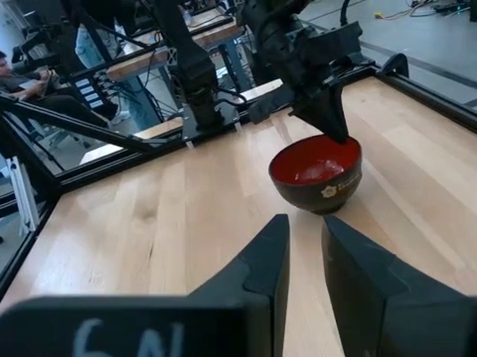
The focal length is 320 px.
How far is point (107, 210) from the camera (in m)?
0.569
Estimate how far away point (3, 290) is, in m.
0.467
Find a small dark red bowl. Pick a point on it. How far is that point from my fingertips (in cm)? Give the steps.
Where the fingertips would meet: pixel (310, 233), depth ≈ 10.9 cm
Small dark red bowl: pixel (316, 167), depth ≈ 43.4 cm
Forward = object depth - fingertip depth = 43.4 - 10.9 = 32.5 cm
Right of the fingertips ≈ 4.0 cm
Down from the fingertips ≈ -3.4 cm
Total distance = √(forward² + right² + down²) = √(32.5² + 4.0² + (-3.4)²) = 32.9 cm
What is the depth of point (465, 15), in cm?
380.0
